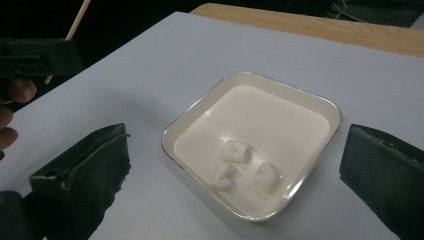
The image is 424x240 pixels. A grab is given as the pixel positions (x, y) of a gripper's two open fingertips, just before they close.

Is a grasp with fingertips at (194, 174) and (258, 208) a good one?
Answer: No

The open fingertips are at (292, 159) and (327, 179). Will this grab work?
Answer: Yes

